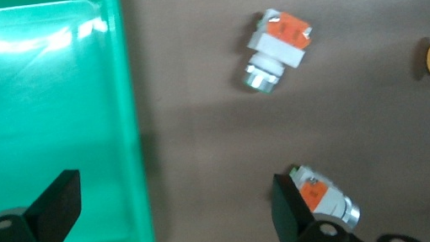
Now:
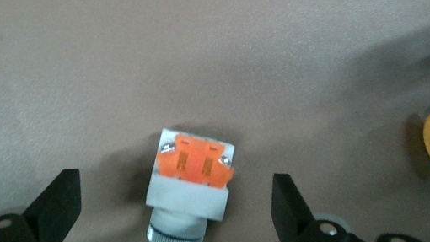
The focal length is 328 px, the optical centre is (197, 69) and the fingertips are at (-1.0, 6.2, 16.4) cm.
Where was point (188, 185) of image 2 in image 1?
[282, 43]
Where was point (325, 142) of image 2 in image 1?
[363, 42]
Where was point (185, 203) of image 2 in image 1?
[278, 53]
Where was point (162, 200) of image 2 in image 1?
[265, 48]
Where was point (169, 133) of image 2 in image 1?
[276, 11]
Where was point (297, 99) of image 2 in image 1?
[353, 10]
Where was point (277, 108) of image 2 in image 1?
[340, 13]
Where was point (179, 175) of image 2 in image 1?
[278, 36]
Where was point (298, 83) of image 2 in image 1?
out of view
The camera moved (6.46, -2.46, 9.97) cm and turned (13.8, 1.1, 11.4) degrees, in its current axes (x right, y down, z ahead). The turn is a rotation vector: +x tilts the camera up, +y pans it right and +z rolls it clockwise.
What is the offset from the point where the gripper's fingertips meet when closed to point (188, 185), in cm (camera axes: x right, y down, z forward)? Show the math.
Match in image 1: (282, 43)
Lens distortion: small
Corrected for the turn = (282, 43) rotated by (-13.8, -1.1, -11.4) degrees = (277, 106)
Disparity in x = 277 - 188 = 89 px
Pixels from centre = 277 - 197 = 80 px
Depth = (focal length * move right - pixels from centre * move ahead) / disparity = (328 * 6.46 - 80 * 9.97) / 89 = (2118.88 - 797.6) / 89 = 1321.28 / 89 = 14.8 cm
Right of the camera = (x - centre x) * depth / focal length = (188 - 197) * 14.8 / 328 = -0.4 cm
Down from the camera = (y - centre y) * depth / focal length = (185 - 69) * 14.8 / 328 = 5.2 cm
From the fingertips = (right, down, depth) - fingertips = (-0.4, 5.2, 14.8) - (-1.0, 6.2, 16.4) = (0.6, -1.0, -1.6) cm
Would the fingertips close on that exact spot? maybe
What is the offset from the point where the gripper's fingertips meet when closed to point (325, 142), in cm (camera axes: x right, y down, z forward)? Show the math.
Match in image 1: (363, 42)
Lens distortion: small
Corrected for the turn = (363, 42) rotated by (-13.8, -1.1, -11.4) degrees = (354, 89)
Disparity in y = 89 - 142 = -53 px
Pixels from centre = 89 - 69 = 20 px
Depth = (focal length * move down - pixels from centre * move ahead) / disparity = (328 * (-2.46) - 20 * 9.97) / (-53) = (-806.88 - 199.4) / (-53) = -1006.28 / (-53) = 19.0 cm
Right of the camera = (x - centre x) * depth / focal length = (325 - 197) * 19.0 / 328 = 7.4 cm
Down from the camera = (y - centre y) * depth / focal length = (142 - 69) * 19.0 / 328 = 4.2 cm
From the fingertips = (right, down, depth) - fingertips = (7.4, 4.2, 19.0) - (-1.0, 6.2, 16.4) = (8.4, -2.0, 2.6) cm
Would the fingertips close on that exact spot? no
